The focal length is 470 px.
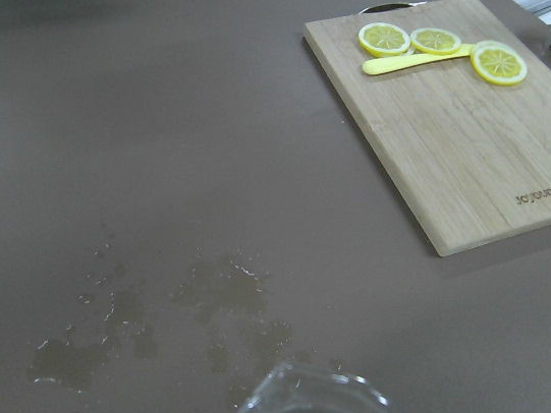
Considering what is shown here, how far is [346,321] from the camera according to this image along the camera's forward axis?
1.198 feet

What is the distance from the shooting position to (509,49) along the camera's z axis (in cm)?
53.3

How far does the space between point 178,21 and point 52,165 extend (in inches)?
10.00

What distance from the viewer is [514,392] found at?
1.113ft

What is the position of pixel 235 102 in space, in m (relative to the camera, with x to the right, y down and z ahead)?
(-0.043, -0.112, 0.504)

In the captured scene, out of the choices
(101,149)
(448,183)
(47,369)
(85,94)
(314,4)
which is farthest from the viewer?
(314,4)

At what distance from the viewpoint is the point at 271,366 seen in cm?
34.2

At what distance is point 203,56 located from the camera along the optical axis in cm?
54.6

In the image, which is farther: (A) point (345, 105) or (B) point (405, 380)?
(A) point (345, 105)

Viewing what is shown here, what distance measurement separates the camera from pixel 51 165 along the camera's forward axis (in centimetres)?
44.2

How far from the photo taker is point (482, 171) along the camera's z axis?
0.44 metres

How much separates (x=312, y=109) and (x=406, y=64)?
0.384 ft

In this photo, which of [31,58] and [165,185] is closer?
[165,185]

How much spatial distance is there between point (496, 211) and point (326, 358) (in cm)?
19.9

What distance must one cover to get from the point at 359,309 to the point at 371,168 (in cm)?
14.9

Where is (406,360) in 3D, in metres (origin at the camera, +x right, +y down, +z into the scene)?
(0.097, 0.114, 0.350)

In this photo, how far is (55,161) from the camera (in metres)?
0.45

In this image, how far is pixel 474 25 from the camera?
57.4cm

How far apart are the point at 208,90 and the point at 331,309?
279 millimetres

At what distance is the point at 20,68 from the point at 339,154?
36.6cm

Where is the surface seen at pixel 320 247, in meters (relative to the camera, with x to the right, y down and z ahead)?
(0.038, 0.035, 0.402)

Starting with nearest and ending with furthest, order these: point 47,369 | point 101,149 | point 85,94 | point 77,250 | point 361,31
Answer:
point 47,369 < point 77,250 < point 101,149 < point 85,94 < point 361,31

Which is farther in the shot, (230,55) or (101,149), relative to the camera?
(230,55)
